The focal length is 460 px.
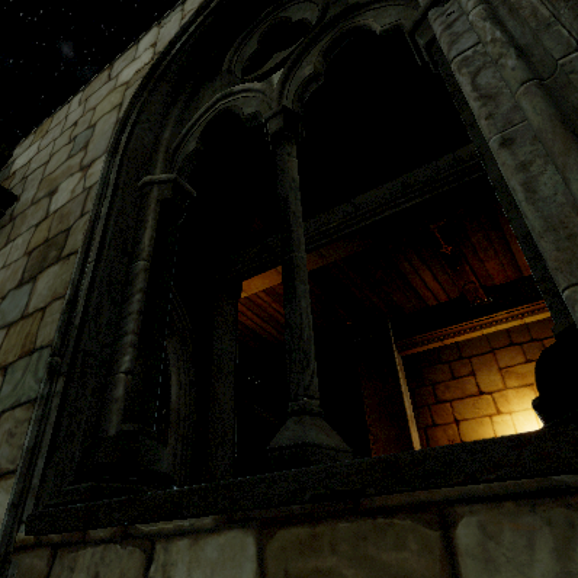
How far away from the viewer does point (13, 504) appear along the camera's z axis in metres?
2.01

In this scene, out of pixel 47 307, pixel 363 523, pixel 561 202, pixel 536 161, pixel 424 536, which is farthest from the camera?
pixel 47 307

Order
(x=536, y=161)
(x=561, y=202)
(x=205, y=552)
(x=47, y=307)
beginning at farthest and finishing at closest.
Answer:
1. (x=47, y=307)
2. (x=536, y=161)
3. (x=561, y=202)
4. (x=205, y=552)

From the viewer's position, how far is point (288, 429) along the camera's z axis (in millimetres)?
1792

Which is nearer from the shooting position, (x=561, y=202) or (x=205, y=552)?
(x=205, y=552)

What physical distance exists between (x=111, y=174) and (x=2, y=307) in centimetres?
132

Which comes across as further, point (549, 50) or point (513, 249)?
point (513, 249)

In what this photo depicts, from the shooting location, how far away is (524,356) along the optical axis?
815 cm

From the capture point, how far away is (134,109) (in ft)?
12.1

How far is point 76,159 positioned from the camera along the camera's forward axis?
13.0 ft

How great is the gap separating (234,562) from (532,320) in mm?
8061

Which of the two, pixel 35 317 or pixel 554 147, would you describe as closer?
pixel 554 147

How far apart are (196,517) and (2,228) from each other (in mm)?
3980

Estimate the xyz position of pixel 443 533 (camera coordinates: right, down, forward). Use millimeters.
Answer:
(351, 570, 1164)

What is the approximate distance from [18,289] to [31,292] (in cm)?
25

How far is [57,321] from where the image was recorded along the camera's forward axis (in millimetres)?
2719

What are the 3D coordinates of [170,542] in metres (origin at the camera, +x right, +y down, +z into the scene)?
(-0.41, 0.85, 1.55)

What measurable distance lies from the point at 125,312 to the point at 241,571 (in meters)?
1.66

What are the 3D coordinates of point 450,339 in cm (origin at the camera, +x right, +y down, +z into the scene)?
(280, 87, 876)

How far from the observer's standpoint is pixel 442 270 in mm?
8205

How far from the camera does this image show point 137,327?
2582mm

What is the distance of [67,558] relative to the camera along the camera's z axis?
176 cm

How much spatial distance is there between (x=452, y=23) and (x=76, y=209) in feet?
8.98
